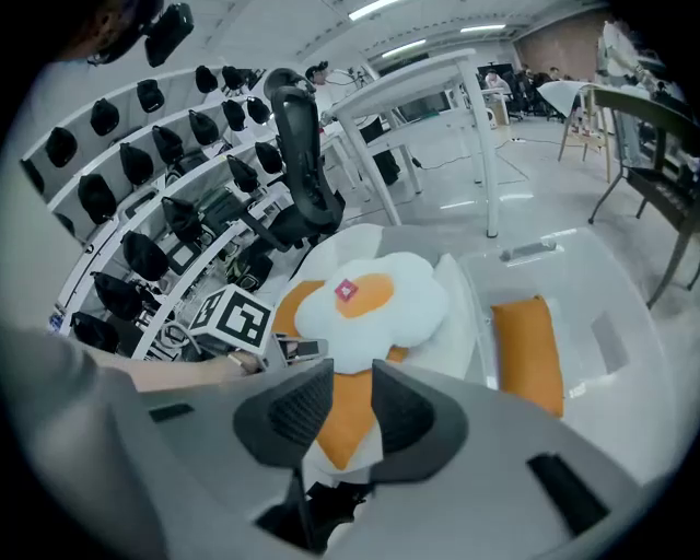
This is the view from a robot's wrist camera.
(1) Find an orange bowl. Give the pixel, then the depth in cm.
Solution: can't see any orange bowl
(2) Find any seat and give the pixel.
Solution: x=293, y=225
